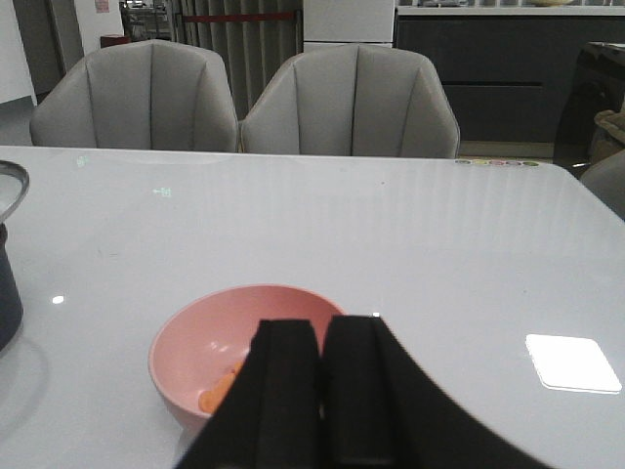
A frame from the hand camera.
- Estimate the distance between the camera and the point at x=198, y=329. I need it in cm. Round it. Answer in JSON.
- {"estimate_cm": 38}
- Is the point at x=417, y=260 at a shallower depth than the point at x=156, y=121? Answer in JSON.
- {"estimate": true}
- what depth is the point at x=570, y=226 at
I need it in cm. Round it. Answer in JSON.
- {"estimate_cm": 62}
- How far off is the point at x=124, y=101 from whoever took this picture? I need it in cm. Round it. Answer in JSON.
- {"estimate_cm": 118}
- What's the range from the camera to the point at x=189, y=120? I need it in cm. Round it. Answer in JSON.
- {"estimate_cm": 116}
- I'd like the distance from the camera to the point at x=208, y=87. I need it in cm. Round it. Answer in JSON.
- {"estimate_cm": 112}
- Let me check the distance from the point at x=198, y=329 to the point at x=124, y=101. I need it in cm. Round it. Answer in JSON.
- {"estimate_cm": 96}
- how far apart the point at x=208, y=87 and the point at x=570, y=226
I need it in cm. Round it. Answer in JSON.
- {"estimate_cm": 83}
